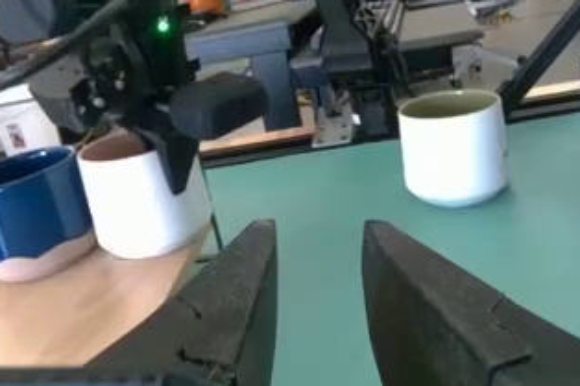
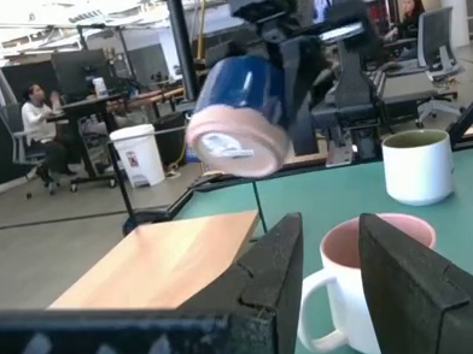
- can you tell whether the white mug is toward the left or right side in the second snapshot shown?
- Right.
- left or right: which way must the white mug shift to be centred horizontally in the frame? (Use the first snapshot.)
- Left.
